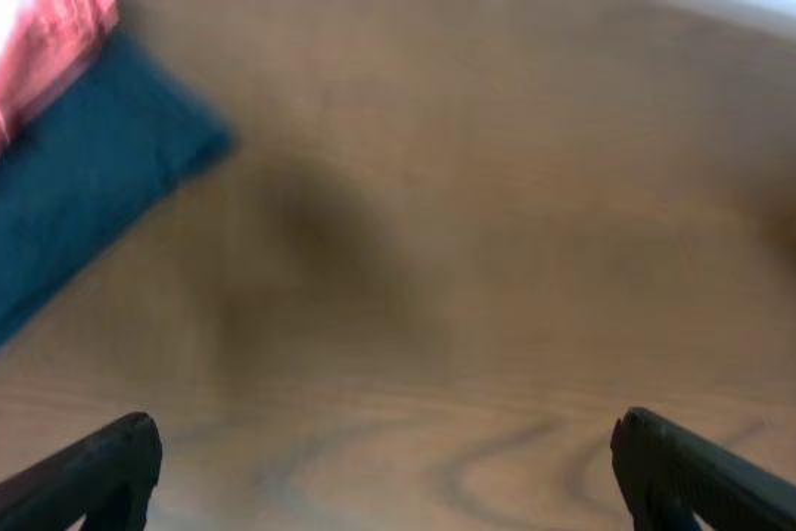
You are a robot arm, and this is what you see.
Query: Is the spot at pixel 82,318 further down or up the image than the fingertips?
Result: up
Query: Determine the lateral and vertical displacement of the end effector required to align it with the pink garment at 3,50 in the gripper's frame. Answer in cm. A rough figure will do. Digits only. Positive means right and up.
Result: [-18, 6]
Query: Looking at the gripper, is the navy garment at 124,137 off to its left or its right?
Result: left
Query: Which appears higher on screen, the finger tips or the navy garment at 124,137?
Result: the navy garment at 124,137
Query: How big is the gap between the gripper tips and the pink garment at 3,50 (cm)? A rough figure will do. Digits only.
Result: 26
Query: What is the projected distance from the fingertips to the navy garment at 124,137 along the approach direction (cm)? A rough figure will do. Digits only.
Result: 21
